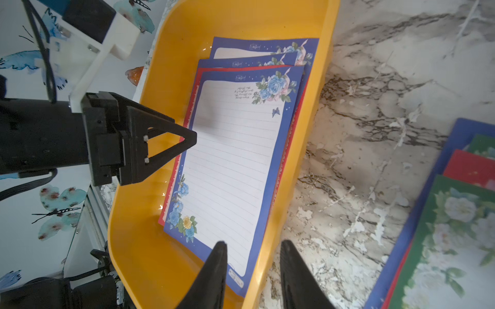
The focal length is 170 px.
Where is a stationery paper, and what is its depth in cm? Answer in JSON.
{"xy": [219, 197], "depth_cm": 23.1}
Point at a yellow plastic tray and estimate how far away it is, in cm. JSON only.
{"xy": [157, 267], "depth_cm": 23.8}
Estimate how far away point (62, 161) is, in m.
0.133
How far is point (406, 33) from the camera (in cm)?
15.7
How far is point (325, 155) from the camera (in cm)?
17.9
